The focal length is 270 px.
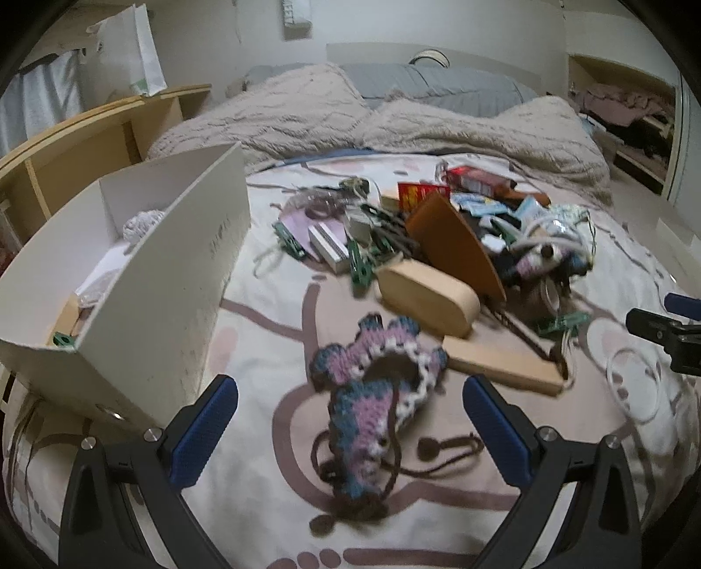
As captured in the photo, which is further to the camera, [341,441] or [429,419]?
[429,419]

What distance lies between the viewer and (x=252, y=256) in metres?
0.287

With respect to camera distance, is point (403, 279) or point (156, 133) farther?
point (156, 133)

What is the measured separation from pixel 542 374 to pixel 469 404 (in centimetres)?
9.3

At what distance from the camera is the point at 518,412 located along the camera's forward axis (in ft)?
0.243

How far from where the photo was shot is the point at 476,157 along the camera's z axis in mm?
454

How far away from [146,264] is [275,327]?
118 mm

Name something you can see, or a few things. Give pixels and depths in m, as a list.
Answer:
- rumpled beige blanket (351, 117): 0.625 m
- white cardboard box (145, 284): 0.115 m
- tan oval case (427, 297): 0.194 m
- wooden block (504, 366): 0.157 m

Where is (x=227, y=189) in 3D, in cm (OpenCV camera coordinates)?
(-12.4, -11.4, 24.1)

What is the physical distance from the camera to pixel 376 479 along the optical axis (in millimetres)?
127

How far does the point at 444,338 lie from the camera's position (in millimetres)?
183

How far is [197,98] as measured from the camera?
2.812 ft

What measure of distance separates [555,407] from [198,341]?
0.271m

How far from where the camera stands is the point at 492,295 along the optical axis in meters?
0.187

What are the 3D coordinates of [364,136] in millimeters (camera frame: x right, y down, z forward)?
(41, -398, 566)

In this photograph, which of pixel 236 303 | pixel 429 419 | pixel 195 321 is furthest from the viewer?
pixel 236 303

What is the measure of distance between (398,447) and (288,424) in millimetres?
69

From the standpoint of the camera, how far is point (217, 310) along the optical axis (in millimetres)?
229
